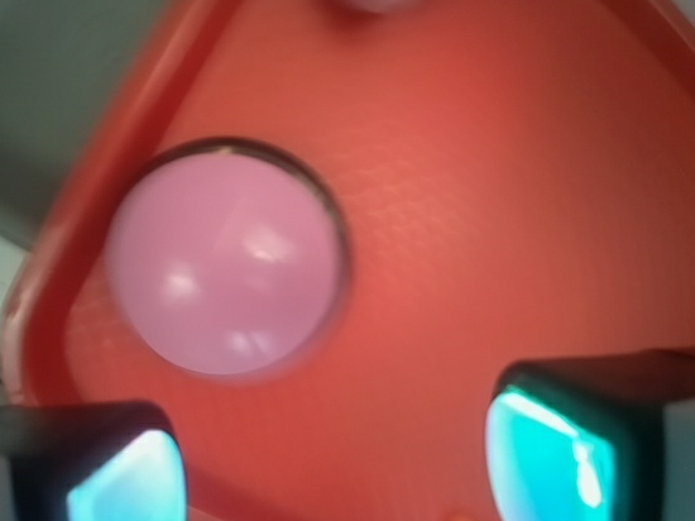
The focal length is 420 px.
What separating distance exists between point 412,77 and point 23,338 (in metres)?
0.18

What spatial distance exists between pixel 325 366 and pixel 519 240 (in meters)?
0.10

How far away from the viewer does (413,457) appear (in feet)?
0.60

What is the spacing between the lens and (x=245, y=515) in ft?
0.56

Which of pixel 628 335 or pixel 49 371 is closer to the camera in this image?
pixel 49 371

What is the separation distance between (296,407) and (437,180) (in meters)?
0.11

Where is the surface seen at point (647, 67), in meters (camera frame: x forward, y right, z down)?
(0.186, 0.140, -0.090)

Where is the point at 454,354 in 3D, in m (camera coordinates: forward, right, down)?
(0.181, 0.047, 0.041)

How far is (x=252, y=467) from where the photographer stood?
170 mm

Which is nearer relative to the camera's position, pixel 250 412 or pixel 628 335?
pixel 250 412

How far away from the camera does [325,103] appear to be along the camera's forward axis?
0.534 ft

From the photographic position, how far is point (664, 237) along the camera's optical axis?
0.641 feet

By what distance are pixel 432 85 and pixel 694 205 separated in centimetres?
14.7

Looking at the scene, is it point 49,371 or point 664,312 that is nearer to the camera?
point 49,371

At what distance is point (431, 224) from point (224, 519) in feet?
0.50

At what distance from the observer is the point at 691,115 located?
0.19 m

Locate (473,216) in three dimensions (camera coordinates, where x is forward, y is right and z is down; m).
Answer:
(0.177, 0.053, -0.018)

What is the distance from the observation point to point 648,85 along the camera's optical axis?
18.7cm

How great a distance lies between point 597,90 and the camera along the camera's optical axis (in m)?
0.18

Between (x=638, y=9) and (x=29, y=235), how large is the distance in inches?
11.05

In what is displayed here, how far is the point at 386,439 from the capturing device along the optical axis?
0.18 metres
